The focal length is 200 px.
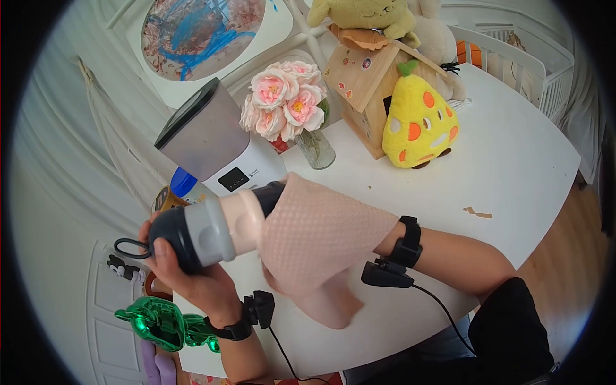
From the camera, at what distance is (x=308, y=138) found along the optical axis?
444mm

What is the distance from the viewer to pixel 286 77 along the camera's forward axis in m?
0.31

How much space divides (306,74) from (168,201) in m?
0.52

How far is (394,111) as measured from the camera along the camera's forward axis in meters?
0.34

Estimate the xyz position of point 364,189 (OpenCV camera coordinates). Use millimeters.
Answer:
(112, 3, 422)

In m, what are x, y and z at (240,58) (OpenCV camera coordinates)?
(-0.191, -0.342, 0.414)

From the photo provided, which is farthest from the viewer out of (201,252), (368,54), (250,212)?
(368,54)

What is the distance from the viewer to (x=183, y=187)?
1.445 ft

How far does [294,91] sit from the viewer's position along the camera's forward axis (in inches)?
12.17

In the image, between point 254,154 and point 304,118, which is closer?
point 304,118

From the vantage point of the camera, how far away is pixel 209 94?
0.30 metres

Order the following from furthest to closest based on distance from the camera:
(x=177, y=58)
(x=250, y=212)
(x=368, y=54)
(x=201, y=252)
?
(x=177, y=58)
(x=368, y=54)
(x=250, y=212)
(x=201, y=252)

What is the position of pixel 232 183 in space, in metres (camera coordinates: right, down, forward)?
(-0.189, -0.010, 0.437)

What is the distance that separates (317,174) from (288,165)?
11.5 centimetres

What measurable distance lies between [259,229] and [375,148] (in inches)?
13.99

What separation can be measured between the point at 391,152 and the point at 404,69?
6.66 inches

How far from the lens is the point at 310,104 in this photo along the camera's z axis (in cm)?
34.0

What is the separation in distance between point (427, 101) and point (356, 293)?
375 mm

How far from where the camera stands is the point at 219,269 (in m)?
0.21

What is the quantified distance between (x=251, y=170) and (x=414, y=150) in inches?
13.60

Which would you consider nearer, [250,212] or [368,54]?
[250,212]

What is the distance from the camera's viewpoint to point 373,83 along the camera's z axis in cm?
30.5

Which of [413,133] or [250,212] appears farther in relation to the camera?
[413,133]
